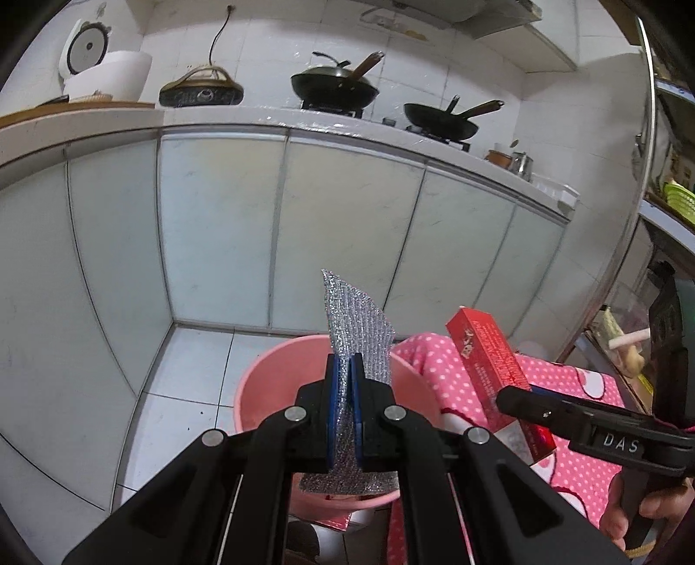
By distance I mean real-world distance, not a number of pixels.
(1) Tell me the distance between point (422, 267) and point (394, 290). Tell me briefly.
Solution: It's about 5.0 inches.
(2) Quick one: depth of point (394, 290)? Tell me briefly.
Solution: Somewhere near 35.8 inches.
(3) What's the camera depth reading for point (173, 328)? Tell me briefly.
Solution: I'd estimate 33.7 inches.
(4) How far away from the viewer does point (339, 244) sit? Tell me briefly.
Solution: Estimated at 30.8 inches.
(5) I need to know: is point (525, 281) nearer the camera than point (272, 245) is?
Solution: No.
(6) the depth at point (422, 267)? Tell me briefly.
Solution: It's 34.2 inches away.
(7) What's the depth to point (483, 280)? Tell me briefly.
Solution: Around 37.1 inches.
